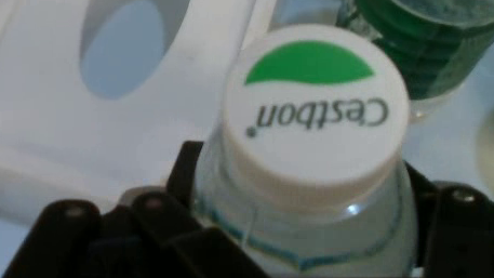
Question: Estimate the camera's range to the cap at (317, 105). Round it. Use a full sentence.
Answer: The depth of the cap at (317, 105) is 0.12 metres.

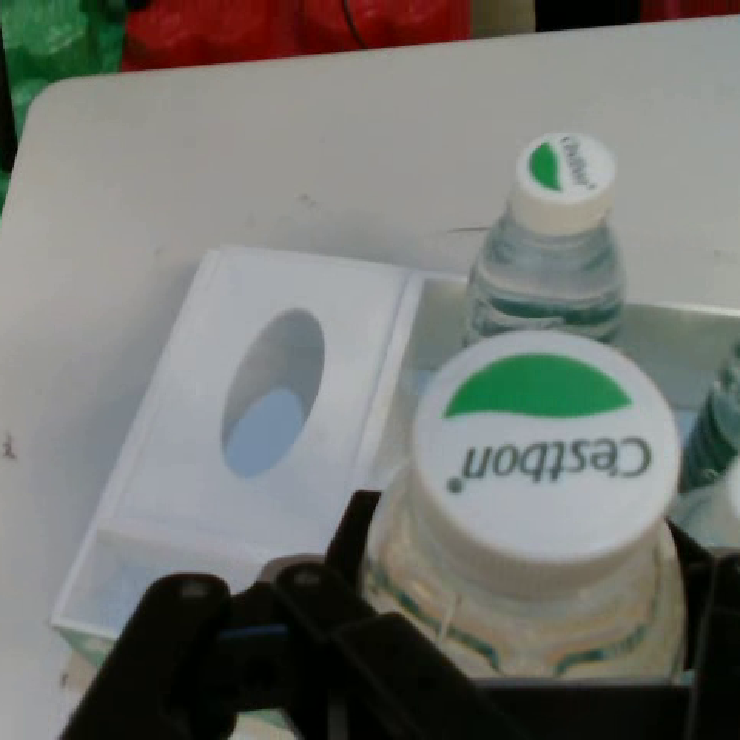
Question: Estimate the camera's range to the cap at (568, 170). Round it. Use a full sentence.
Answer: The depth of the cap at (568, 170) is 0.31 metres.

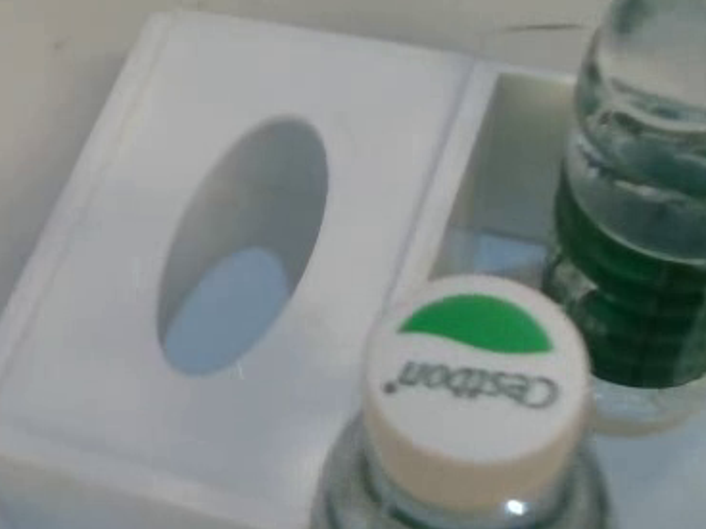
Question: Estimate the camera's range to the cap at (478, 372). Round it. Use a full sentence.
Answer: The depth of the cap at (478, 372) is 0.16 metres.

